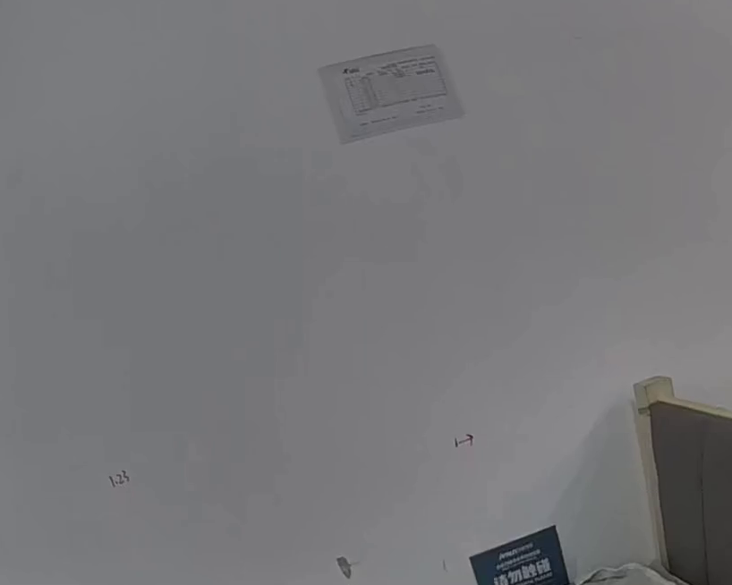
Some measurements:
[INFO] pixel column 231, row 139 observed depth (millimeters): 879
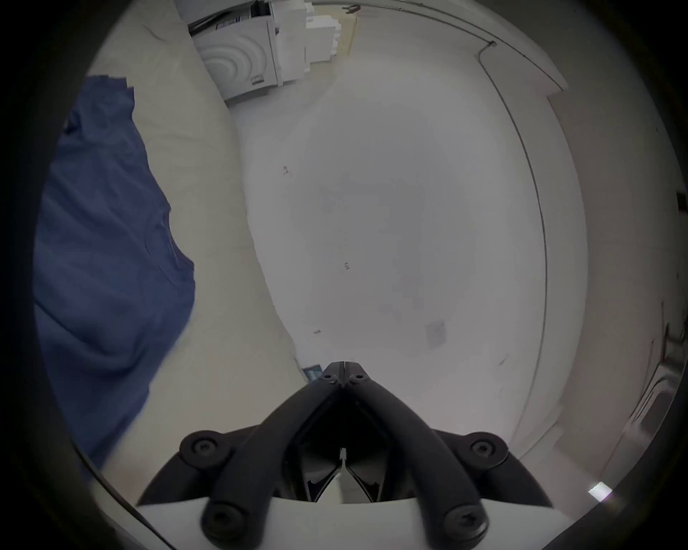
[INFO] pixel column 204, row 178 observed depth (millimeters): 512
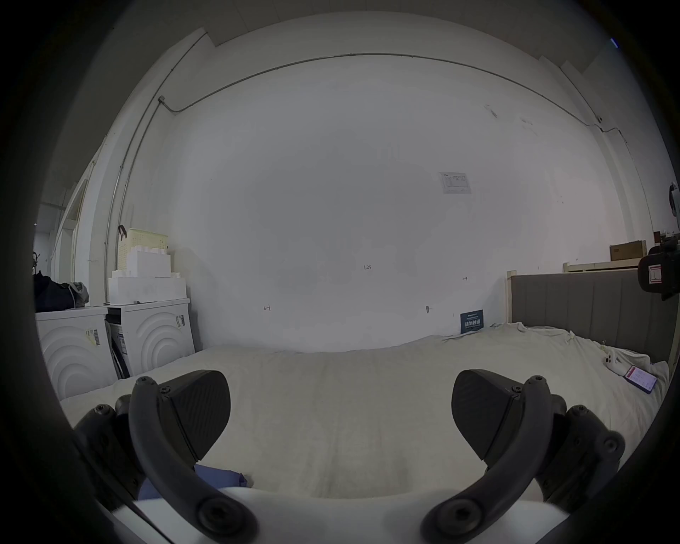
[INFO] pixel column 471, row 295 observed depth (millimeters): 1092
